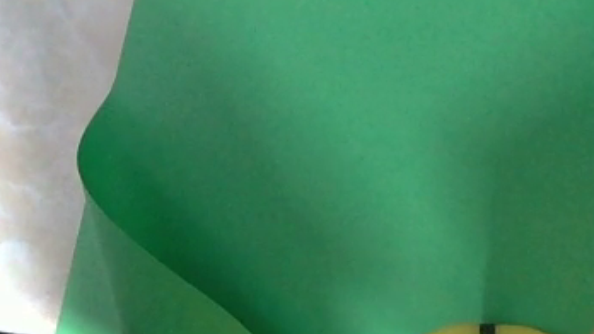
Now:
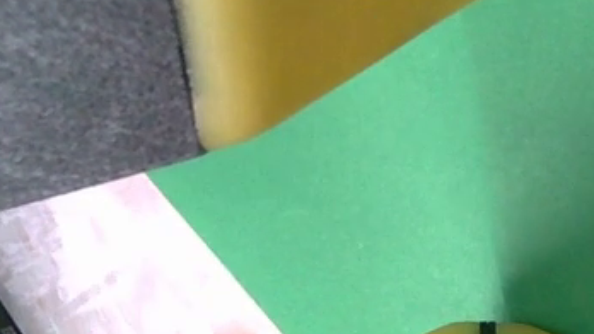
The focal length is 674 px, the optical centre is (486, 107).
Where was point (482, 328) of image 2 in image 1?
on the gripper
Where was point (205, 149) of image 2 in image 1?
moved
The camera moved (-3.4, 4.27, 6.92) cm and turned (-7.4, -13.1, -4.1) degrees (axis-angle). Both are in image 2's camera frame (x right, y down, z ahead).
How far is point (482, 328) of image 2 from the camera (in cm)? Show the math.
Same point in image 1: it moves with the camera, so can't triangulate
Depth by eye ≈ 8.9 cm
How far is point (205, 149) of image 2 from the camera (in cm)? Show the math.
Same point in image 1: it moved, so can't triangulate
Depth by eye ≈ 5.5 cm
